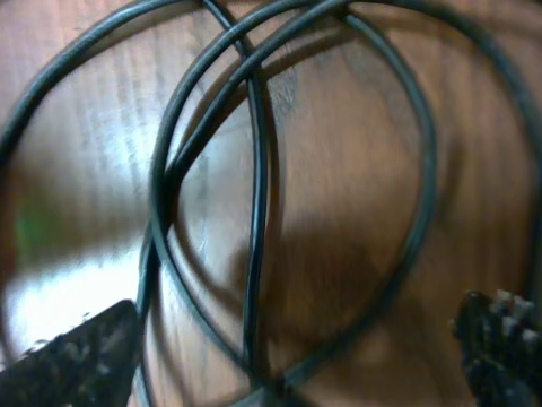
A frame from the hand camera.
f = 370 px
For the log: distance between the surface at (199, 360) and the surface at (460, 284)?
Approx. 3.7 inches

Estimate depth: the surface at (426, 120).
Approx. 4.6 inches

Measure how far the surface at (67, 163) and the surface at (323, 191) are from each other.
Approx. 3.6 inches

